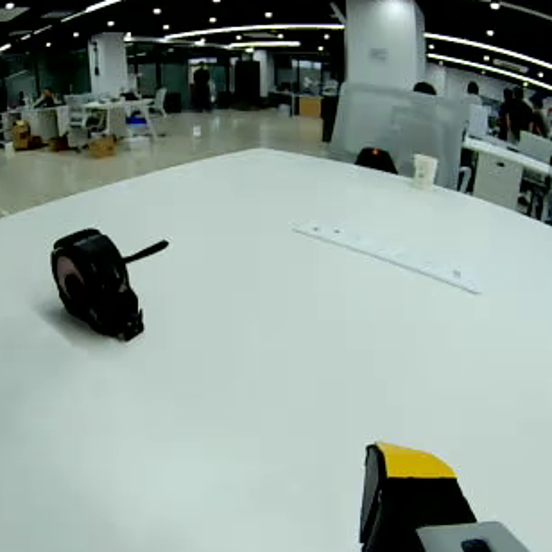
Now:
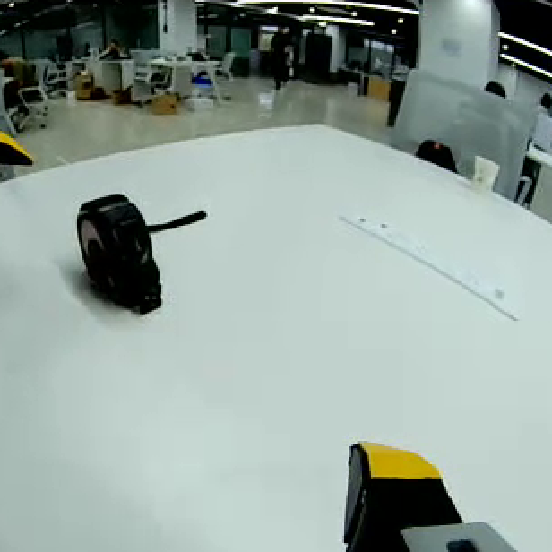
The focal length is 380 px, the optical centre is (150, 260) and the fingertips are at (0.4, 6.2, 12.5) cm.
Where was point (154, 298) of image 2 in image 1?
[136, 324]
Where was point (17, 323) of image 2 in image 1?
[4, 363]
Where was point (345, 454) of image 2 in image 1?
[359, 455]
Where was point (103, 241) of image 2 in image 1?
[81, 273]
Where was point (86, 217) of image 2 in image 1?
[62, 253]
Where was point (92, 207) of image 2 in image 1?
[66, 242]
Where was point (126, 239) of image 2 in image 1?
[104, 269]
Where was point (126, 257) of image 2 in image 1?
[105, 285]
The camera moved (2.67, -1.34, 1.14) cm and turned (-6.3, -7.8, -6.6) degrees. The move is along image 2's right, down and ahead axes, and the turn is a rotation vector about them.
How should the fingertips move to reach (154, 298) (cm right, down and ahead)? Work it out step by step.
Match in image 1: (136, 324)
Lens distortion: small
Corrected for the turn = (136, 324) rotated by (6.3, 7.8, 6.6) degrees = (183, 283)
Disparity in x = 183 - 154 = 29 px
Pixels from centre = 183 - 150 = 33 px
Depth = (focal length * move right - pixels from centre * move ahead) / disparity = (380 * 2.67 - 33 * 1.14) / 29 = (1014.6 - 37.62) / 29 = 976.98 / 29 = 33.7 cm
Right of the camera = (x - centre x) * depth / focal length = (154 - 150) * 33.7 / 380 = 0.4 cm
Down from the camera = (y - centre y) * depth / focal length = (298 - 260) * 33.7 / 380 = 3.4 cm
Offset = (right, down, depth) - fingertips = (0.4, 3.4, 33.7) - (0.4, 6.2, 12.5) = (0.0, -2.8, 21.2) cm
Between the fingers? no
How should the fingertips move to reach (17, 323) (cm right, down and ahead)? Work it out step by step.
Match in image 1: (4, 363)
Lens distortion: too large to triangulate
Depth by eye ≈ 32.7 cm
Right of the camera ≈ -12.1 cm
Down from the camera ≈ 5.7 cm
Offset = (right, down, depth) - fingertips = (-12.1, 5.7, 32.7) - (0.4, 6.2, 12.5) = (-12.5, -0.5, 20.2) cm
Between the fingers? no
